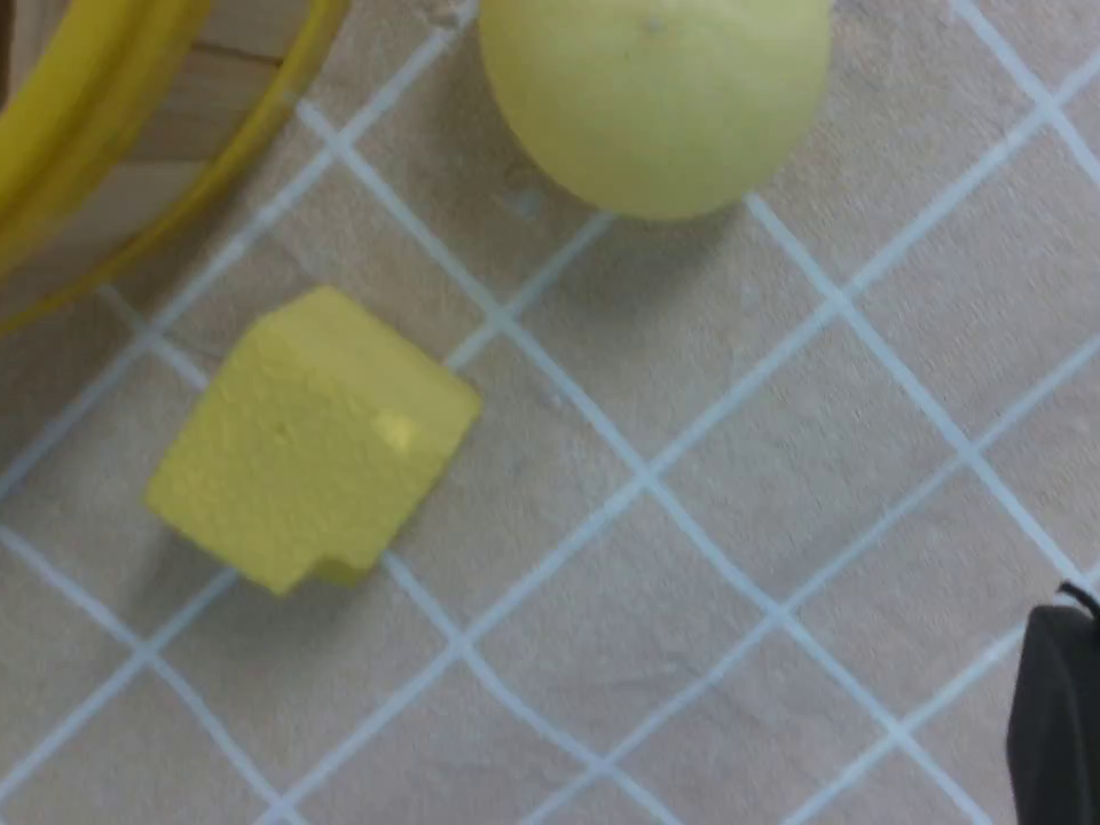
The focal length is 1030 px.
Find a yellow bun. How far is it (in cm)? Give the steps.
Position in the image: (653, 104)
Edges: (500, 110), (817, 110)
Apparent size = 817 - 500 = 317 px
Physical size ≈ 5.1 cm
Depth = focal length · physical size / apparent size = 1030 · 5.1 / 317 = 16.6 cm
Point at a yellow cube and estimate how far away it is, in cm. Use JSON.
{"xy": [309, 453], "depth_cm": 16.1}
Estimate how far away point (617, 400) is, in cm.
20.1
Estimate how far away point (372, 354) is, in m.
0.176
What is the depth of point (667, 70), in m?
0.155
